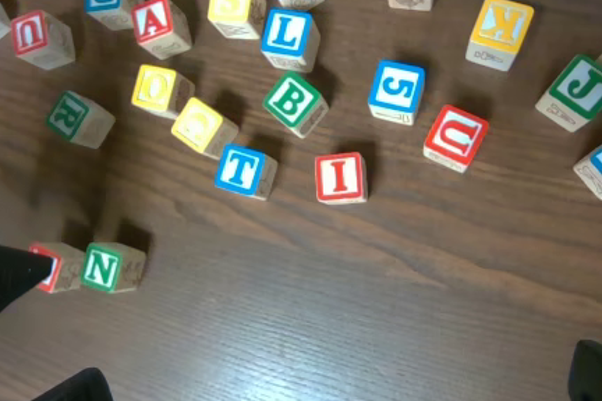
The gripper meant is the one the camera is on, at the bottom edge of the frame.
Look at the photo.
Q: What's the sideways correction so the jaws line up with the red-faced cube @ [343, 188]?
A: Right by 1.1 centimeters.
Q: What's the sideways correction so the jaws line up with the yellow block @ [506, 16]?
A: Right by 10.9 centimeters.
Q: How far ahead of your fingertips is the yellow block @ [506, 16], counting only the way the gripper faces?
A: 23.0 centimeters.
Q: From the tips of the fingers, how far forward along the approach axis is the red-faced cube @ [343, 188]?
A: 20.1 centimeters.
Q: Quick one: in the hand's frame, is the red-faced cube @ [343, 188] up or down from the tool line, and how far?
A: Down by 2.6 centimeters.
